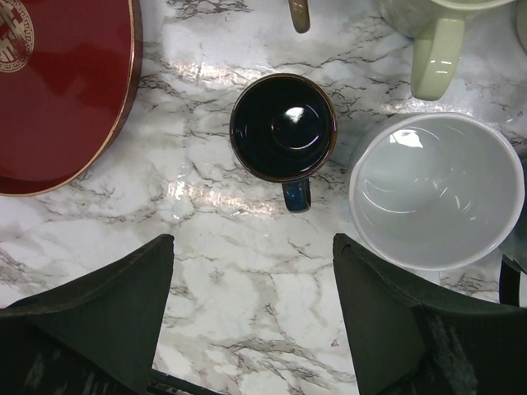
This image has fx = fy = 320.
gripper aperture needed for the dark blue mug at (282,118)?
A. 8.9cm B. 6.2cm
Answer: B
Tell me the distance between the white mug at (438,189) and the dark blue mug at (282,118).
A. 13.5cm B. 25.7cm C. 93.3cm D. 49.0cm
Answer: A
